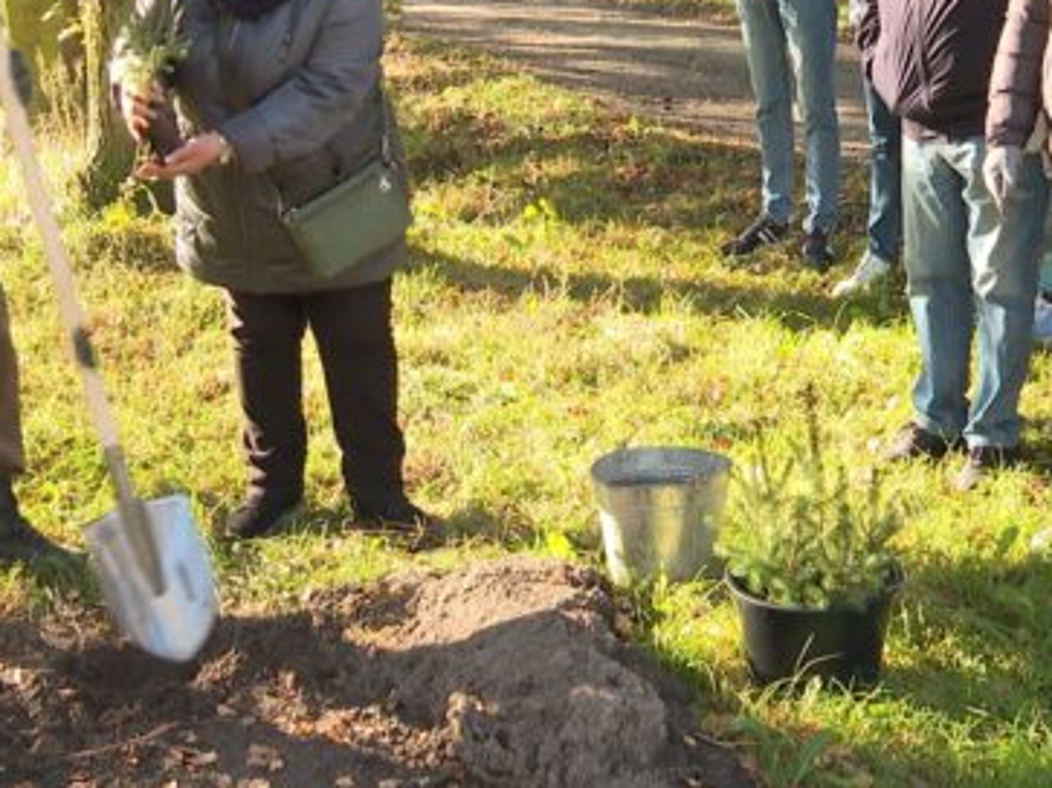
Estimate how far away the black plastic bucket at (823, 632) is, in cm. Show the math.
Edges: (729, 586), (898, 587)
Real span ≈ 35.2 cm
Span in the image = √((898 − 729)² + (587 − 586)²) = 169 px
Focal length ≈ 1570 px
Distance from the camera = focal length × real span / span in the image = 1570 × 35.2 / 169 = 327.0 cm
